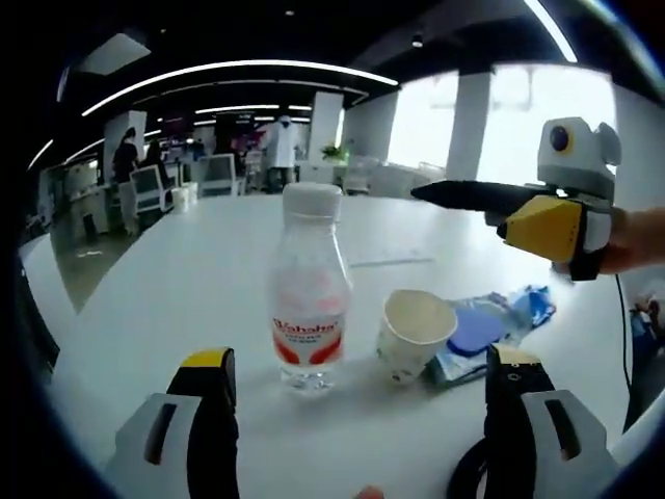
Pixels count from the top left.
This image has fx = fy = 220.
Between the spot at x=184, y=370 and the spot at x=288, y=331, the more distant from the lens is the spot at x=288, y=331.
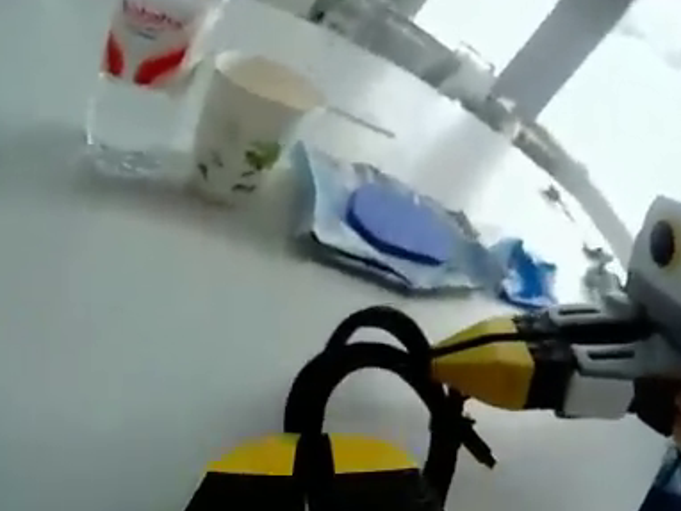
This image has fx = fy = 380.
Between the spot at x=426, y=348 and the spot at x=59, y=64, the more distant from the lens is the spot at x=59, y=64.
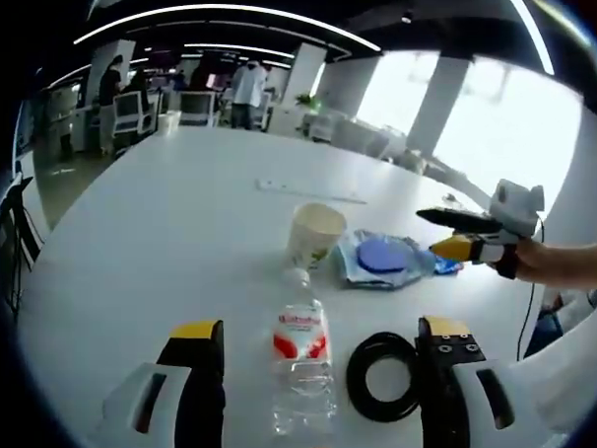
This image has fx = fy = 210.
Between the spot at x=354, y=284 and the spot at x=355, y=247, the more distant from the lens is the spot at x=355, y=247.
